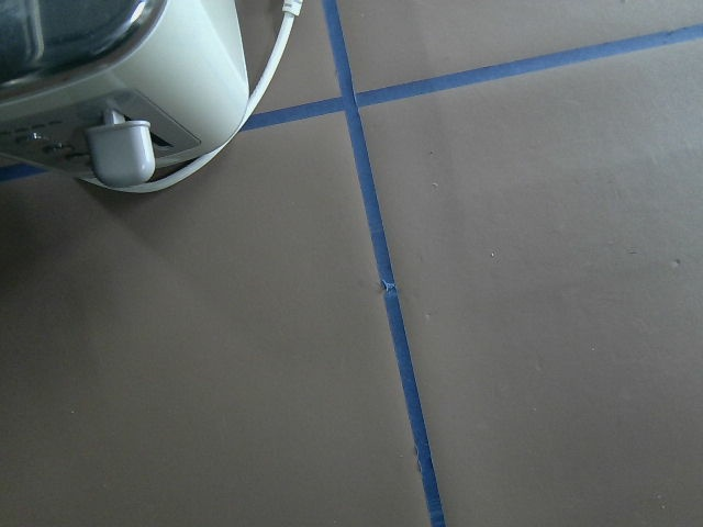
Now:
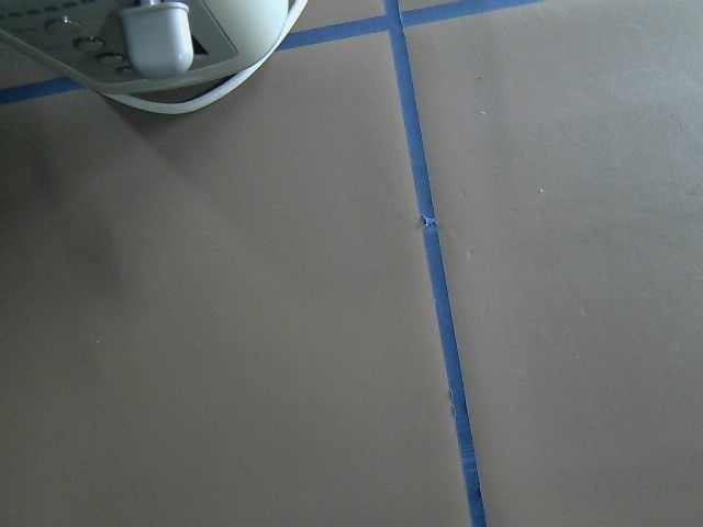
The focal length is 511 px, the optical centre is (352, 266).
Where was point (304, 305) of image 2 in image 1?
[273, 370]
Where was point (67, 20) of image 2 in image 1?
[36, 136]
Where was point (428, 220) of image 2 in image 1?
[388, 285]
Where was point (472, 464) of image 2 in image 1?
[440, 517]
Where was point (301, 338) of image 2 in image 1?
[271, 402]
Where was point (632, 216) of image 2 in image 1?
[578, 276]
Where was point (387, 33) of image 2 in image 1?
[343, 113]
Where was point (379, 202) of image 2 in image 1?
[341, 269]
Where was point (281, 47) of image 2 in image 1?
[244, 128]
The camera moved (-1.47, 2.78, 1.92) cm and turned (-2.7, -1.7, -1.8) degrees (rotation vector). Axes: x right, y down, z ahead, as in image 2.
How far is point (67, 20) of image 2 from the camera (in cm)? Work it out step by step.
Same point in image 1: (36, 136)
Lens distortion: small
With the camera's turn undone = (36, 136) rotated by (2.7, 1.7, 1.8) degrees = (57, 103)
Disparity in y = 103 - 20 = 83 px
Pixels from centre = 103 - 266 = -163 px
Depth = (focal length × move down - pixels from centre × move ahead) / disparity = (511 × 2.78 - (-163) × 1.92) / 83 = (1420.58 - (-312.96)) / 83 = 1733.54 / 83 = 20.9 cm
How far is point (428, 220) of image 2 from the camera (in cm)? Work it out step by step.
Same point in image 1: (388, 285)
Lens distortion: small
With the camera's turn undone = (388, 285) rotated by (2.7, 1.7, 1.8) degrees = (403, 262)
Disparity in y = 262 - 220 = 42 px
Pixels from centre = 262 - 266 = -4 px
Depth = (focal length × move down - pixels from centre × move ahead) / disparity = (511 × 2.78 - (-4) × 1.92) / 42 = (1420.58 - (-7.68)) / 42 = 1428.26 / 42 = 34.0 cm
